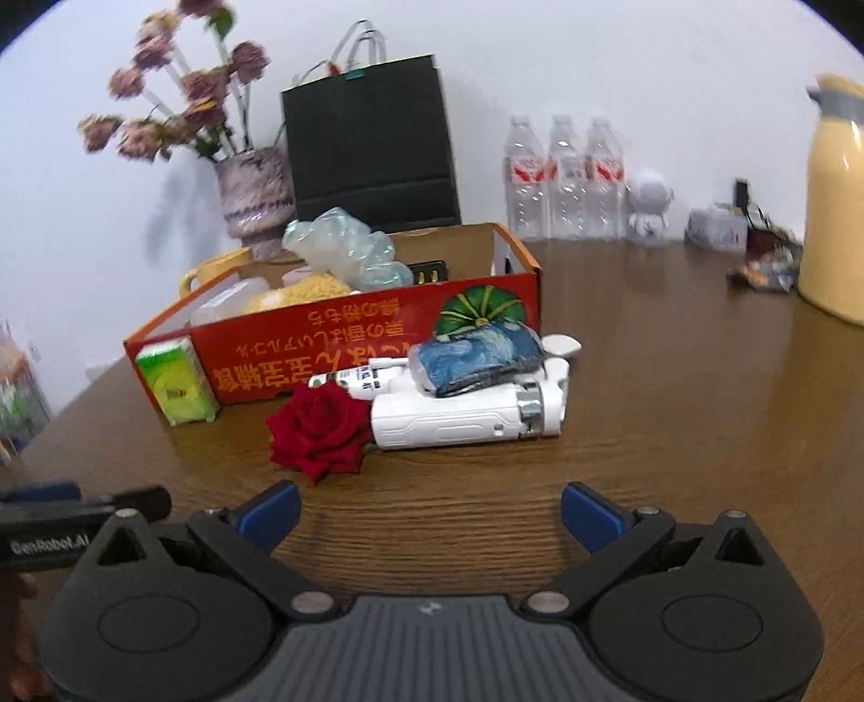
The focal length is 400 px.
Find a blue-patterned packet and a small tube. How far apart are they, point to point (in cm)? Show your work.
Blue-patterned packet: at (476, 359), depth ~ 20.8 cm
Small tube: at (359, 376), depth ~ 24.7 cm
Offset across the image ~ 6.8 cm
Depth offset = 24.7 - 20.8 = 3.9 cm
Straight-line distance = sqrt(offset across the image**2 + depth offset**2) = sqrt(6.8**2 + 3.9**2) = 7.8 cm
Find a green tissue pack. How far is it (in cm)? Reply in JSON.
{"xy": [179, 386], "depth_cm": 25.5}
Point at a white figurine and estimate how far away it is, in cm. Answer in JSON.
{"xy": [648, 203], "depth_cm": 55.4}
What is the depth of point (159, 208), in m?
0.699
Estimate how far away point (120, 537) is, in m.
0.065
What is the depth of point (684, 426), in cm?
20.2
